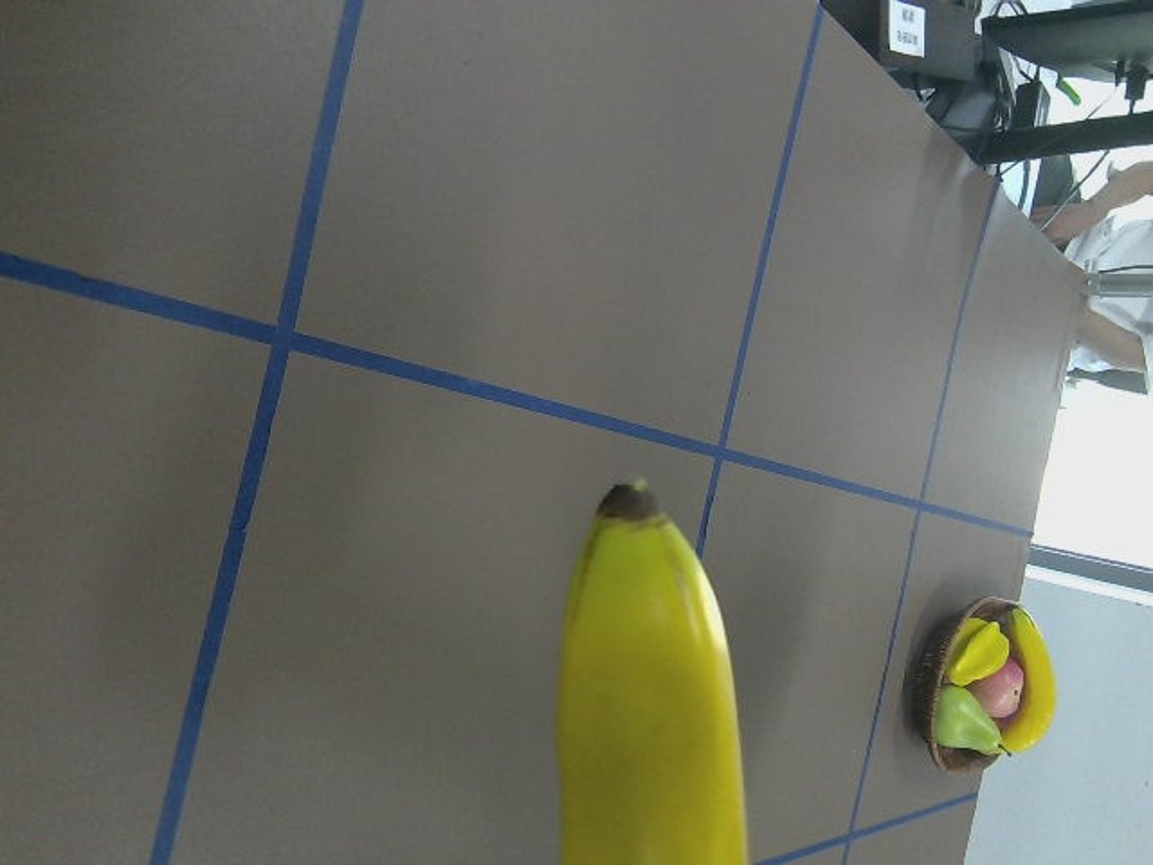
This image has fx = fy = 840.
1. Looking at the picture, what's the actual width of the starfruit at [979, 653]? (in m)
0.064 m
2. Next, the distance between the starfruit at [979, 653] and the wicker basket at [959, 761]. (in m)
0.178 m
